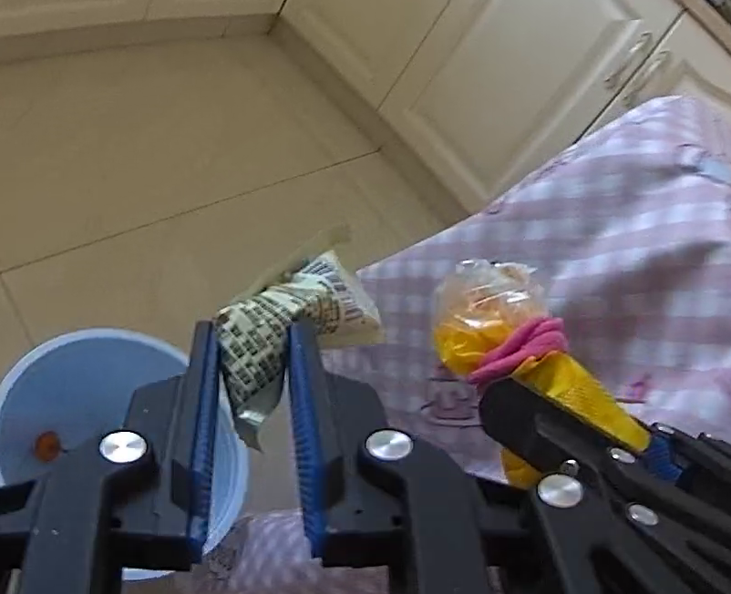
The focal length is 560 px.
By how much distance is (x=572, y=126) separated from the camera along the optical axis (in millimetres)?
1067

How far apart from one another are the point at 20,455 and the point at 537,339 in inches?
23.73

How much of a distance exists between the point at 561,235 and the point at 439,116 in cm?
100.3

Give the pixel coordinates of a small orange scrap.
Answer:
(46, 443)

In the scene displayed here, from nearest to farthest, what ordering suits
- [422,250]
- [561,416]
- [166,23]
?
[561,416] < [422,250] < [166,23]

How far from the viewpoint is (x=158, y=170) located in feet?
3.278

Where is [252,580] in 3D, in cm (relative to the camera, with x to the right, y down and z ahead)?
(-8.5, 25.4, 44.5)

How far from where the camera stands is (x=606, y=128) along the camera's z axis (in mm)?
328

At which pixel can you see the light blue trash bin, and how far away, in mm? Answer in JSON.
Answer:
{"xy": [26, 391], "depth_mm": 459}

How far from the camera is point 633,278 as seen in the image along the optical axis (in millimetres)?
271

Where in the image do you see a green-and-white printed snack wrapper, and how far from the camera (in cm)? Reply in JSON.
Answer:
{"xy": [299, 310], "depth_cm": 13.0}

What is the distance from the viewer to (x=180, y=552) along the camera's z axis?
71 millimetres

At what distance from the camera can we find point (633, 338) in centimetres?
27.7

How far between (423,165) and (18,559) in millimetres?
1326

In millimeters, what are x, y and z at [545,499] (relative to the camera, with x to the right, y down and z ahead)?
(28, 31, 77)

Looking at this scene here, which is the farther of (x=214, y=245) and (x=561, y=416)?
(x=214, y=245)

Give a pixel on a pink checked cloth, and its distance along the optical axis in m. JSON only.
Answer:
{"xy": [655, 227], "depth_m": 0.268}

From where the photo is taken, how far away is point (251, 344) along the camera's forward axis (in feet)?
0.394

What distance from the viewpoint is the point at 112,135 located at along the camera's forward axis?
38.55 inches

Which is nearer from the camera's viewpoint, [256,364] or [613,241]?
[256,364]

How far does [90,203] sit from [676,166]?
0.894 m
